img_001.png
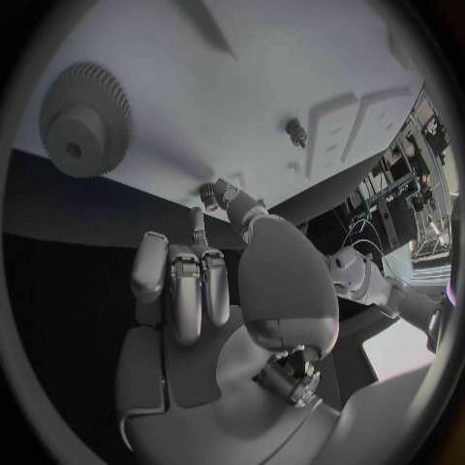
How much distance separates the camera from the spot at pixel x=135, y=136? 6.3 cm
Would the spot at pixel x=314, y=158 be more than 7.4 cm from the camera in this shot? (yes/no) Yes
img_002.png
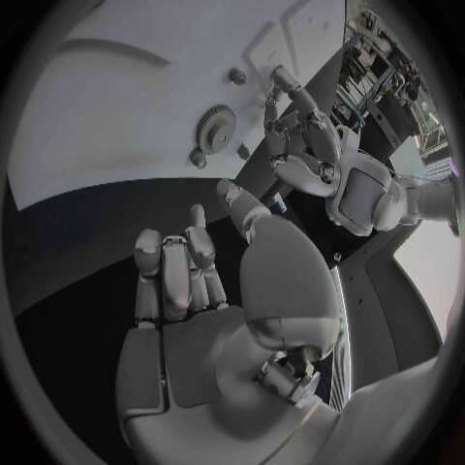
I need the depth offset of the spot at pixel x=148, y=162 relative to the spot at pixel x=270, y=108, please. -3.3 cm
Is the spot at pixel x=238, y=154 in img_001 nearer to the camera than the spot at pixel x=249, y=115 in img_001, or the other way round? The spot at pixel x=249, y=115 in img_001
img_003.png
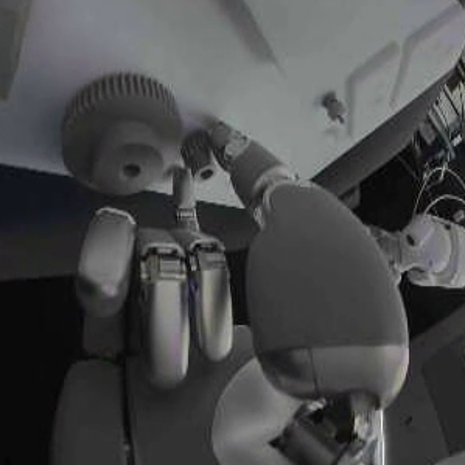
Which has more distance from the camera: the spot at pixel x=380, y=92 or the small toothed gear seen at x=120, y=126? The spot at pixel x=380, y=92
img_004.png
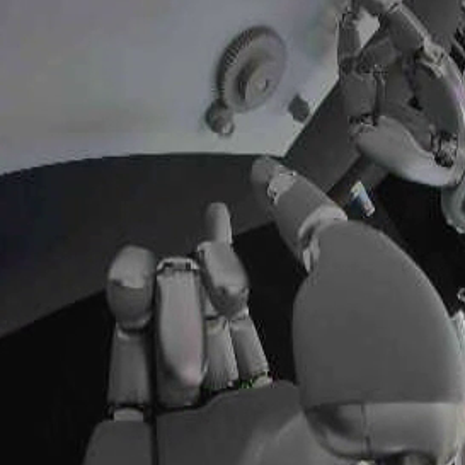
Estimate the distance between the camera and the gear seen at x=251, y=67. 14.7 cm
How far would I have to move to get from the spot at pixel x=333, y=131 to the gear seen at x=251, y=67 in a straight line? 28.8 cm
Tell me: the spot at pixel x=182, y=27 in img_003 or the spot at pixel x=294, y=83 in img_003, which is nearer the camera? The spot at pixel x=182, y=27 in img_003
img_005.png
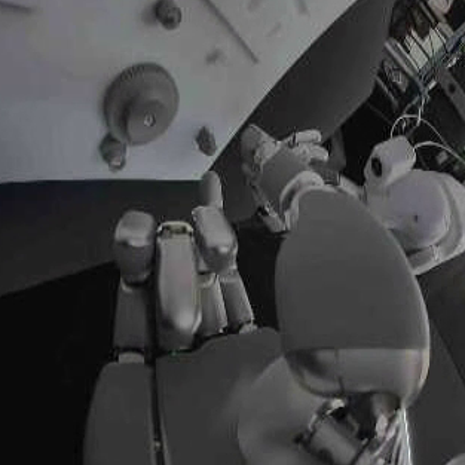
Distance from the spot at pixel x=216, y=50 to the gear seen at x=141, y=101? 7.3 cm
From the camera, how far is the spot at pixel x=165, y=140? 19.7 cm
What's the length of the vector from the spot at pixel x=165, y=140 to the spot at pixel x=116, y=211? 10.5 cm
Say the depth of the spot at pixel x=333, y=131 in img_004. 37.5 cm
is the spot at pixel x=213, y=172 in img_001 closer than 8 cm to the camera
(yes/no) No
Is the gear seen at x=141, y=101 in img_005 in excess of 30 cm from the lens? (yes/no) No
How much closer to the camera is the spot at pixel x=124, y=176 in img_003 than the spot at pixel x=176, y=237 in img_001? 16.3 cm
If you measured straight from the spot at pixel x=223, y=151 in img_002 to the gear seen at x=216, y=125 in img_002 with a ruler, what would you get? 7.5 cm
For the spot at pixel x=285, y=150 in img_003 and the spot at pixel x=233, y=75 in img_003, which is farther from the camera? The spot at pixel x=285, y=150 in img_003
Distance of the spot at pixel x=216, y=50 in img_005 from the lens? 14.1 cm
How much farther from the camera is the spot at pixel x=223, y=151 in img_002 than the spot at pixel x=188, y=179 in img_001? 9.4 cm
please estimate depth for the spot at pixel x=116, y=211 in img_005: 23.6 cm
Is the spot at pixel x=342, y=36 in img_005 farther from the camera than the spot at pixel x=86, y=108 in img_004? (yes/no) Yes
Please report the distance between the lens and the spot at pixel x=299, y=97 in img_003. 12.9 cm
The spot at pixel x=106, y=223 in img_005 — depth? 24.0 cm
